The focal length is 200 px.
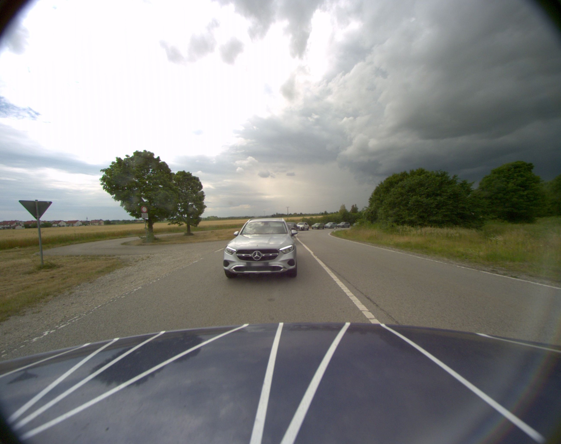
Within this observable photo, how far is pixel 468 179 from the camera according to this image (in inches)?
761

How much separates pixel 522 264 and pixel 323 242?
34.5 feet

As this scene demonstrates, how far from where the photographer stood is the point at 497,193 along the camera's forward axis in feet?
116

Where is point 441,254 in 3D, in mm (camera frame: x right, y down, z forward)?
(7502, 1422, 9226)

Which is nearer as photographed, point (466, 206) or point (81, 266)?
point (81, 266)

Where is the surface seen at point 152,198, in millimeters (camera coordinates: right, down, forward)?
(-11949, -2406, 18159)

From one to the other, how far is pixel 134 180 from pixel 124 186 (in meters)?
0.92

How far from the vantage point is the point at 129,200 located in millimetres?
17062

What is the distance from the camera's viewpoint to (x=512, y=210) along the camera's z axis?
104 ft

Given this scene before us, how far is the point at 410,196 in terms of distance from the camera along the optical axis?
20781 millimetres

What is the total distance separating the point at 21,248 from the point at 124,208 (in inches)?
348

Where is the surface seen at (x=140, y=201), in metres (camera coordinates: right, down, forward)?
(-12.00, -1.93, 16.78)

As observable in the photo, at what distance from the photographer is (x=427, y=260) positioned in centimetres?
813

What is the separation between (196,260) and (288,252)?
585cm

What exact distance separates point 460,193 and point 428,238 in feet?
30.6

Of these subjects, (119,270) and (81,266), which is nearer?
(119,270)

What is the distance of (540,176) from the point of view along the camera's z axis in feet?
98.1

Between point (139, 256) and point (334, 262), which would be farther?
point (139, 256)

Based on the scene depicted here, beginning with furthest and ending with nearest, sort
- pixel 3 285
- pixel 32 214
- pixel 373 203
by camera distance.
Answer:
pixel 373 203, pixel 32 214, pixel 3 285

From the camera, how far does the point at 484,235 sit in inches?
573

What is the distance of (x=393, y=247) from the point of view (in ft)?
40.2

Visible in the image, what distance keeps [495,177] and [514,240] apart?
31.6m

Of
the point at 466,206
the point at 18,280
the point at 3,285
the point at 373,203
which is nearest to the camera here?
the point at 3,285
